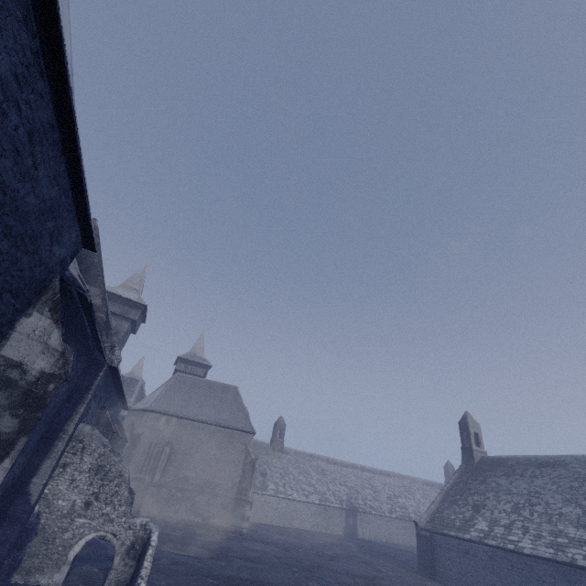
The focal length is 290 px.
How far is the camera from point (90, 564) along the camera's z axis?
11883 millimetres

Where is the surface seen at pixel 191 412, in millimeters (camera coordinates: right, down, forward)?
(-9647, 11393, 27938)

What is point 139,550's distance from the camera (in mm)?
10453

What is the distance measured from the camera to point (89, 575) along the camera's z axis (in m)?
10.8

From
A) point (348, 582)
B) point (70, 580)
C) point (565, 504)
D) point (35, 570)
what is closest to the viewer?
point (35, 570)

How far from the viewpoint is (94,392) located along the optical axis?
12.1 m

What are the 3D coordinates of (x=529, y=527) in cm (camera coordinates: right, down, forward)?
(1487, 1475, 1841)

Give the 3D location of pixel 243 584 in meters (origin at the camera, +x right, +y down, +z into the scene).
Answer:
(-2.20, 12.85, 12.91)

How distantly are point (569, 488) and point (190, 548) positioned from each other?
24535 mm

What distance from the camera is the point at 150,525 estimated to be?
11.0 metres

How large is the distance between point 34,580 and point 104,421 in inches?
244

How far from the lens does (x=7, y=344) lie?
4.94 meters

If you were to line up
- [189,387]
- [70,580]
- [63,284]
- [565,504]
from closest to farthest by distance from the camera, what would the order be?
[63,284], [70,580], [565,504], [189,387]

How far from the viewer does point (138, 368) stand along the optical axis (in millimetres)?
53625

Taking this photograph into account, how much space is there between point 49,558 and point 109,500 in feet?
6.63

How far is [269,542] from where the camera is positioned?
23.7m

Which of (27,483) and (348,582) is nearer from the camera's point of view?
(27,483)

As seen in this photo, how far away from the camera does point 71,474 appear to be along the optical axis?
1084cm

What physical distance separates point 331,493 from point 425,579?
2104 centimetres

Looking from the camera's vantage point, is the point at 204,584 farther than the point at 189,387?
No

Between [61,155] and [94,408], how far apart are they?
41.8ft

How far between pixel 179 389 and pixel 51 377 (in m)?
26.8

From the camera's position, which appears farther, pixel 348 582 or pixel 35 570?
pixel 348 582
